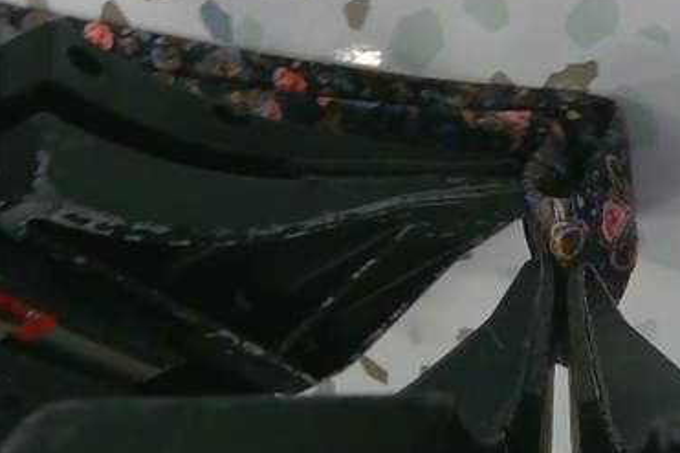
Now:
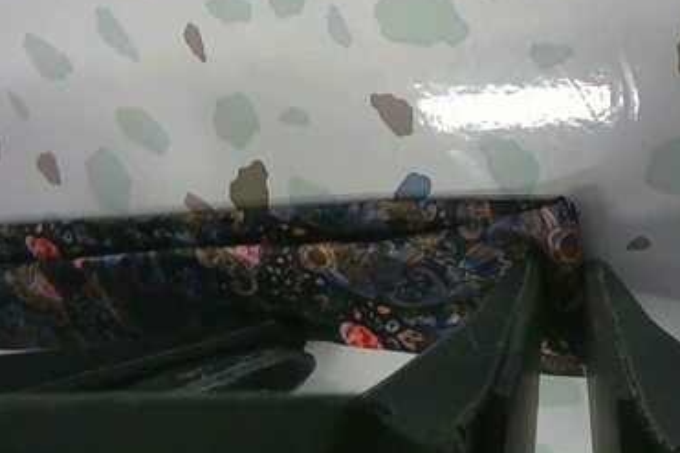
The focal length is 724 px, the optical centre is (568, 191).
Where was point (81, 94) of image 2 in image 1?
out of view
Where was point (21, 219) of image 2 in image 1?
[289, 52]
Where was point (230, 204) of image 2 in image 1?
[539, 92]
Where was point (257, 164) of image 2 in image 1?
[591, 63]
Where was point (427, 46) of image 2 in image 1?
out of view
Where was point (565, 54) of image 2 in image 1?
out of view
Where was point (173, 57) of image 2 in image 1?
out of view
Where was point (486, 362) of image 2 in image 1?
on the gripper
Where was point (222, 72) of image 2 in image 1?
out of view
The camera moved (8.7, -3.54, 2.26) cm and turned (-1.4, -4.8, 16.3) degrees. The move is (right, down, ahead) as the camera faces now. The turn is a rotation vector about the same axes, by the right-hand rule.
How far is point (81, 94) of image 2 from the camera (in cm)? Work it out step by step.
In image 1: out of view, so can't triangulate
Depth by eye ≈ 18.3 cm
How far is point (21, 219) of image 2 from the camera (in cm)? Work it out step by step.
In image 1: (289, 52)
Lens distortion: too large to triangulate
Depth by eye ≈ 21.8 cm
